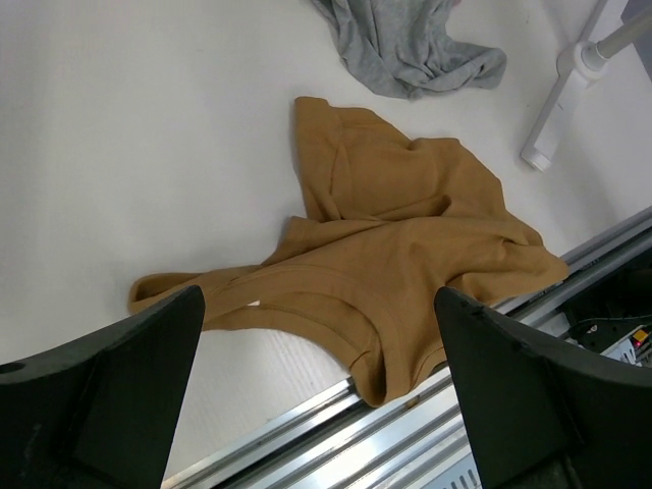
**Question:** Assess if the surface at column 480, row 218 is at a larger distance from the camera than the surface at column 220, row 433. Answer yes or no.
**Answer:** Yes

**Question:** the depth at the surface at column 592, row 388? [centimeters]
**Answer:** 6.5

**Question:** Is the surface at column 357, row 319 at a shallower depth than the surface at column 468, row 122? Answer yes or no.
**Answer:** Yes

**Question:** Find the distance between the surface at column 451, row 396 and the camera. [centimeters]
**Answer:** 40.6

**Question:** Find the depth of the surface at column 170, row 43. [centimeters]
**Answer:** 38.1

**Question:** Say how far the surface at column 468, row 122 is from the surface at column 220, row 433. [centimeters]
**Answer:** 42.1

